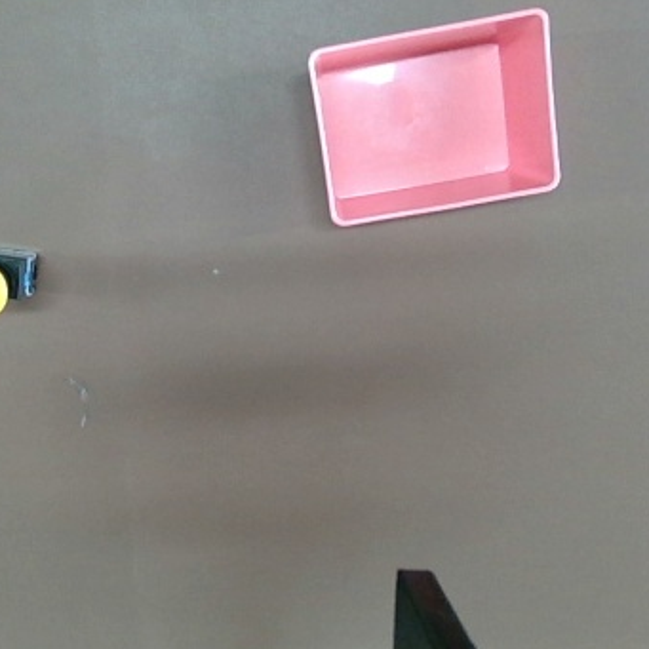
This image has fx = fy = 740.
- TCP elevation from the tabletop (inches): 15.6
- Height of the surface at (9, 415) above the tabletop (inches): 0.0
